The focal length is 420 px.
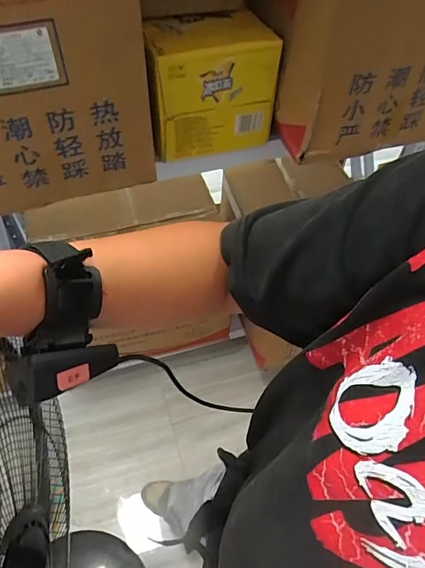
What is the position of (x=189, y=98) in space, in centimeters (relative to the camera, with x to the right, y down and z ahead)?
(-4.4, -34.6, 80.6)

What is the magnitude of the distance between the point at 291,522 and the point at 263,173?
122.0cm

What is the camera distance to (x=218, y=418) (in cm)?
143.6

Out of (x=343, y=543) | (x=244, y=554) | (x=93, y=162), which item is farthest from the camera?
(x=93, y=162)

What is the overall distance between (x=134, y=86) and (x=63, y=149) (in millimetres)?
164

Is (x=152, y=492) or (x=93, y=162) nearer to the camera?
(x=93, y=162)

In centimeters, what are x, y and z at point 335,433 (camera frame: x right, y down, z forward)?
(7.7, 9.4, 26.0)

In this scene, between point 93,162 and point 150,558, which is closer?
point 93,162

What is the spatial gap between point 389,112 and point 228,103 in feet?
1.08

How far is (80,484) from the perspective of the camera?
4.306ft

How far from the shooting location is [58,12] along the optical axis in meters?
0.59

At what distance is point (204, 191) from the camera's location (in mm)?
1231

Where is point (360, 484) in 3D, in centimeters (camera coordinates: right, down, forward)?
(8.4, 11.4, 23.5)

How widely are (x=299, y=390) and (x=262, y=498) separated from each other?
95mm

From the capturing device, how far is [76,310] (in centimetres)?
25.5

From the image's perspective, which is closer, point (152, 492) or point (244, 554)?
point (244, 554)

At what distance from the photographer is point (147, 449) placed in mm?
1404

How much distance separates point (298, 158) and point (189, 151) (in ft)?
0.75

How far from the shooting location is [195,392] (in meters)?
1.52

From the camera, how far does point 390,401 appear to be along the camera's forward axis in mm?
234

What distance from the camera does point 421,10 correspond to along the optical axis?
2.739ft

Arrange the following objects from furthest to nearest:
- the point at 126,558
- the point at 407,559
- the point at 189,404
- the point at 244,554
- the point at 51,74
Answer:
the point at 189,404, the point at 126,558, the point at 51,74, the point at 244,554, the point at 407,559

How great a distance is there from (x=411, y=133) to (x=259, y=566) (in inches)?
36.95
